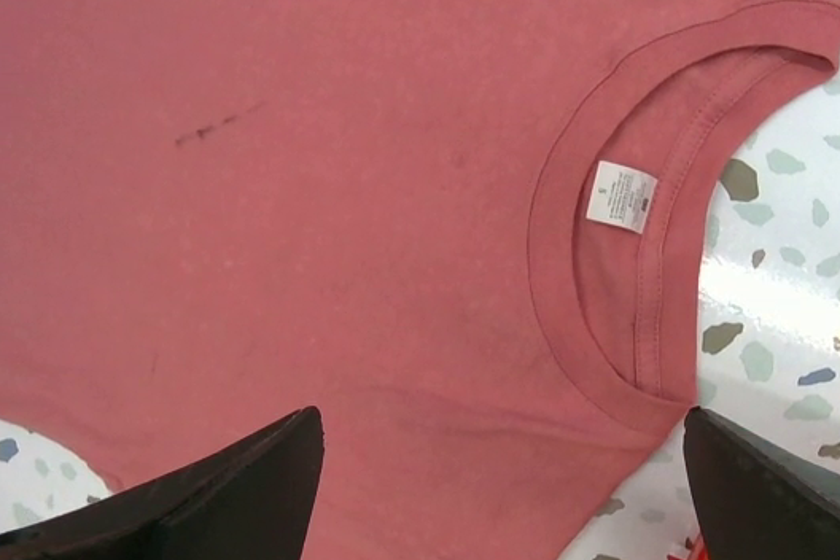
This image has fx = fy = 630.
### How far ahead of your fingertips is the cloth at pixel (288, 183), counting only the way the gripper faces (mm)? Return JSON.
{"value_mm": 179}

### So is the cloth left of the fingers, or right of them? Return JSON.
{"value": "left"}

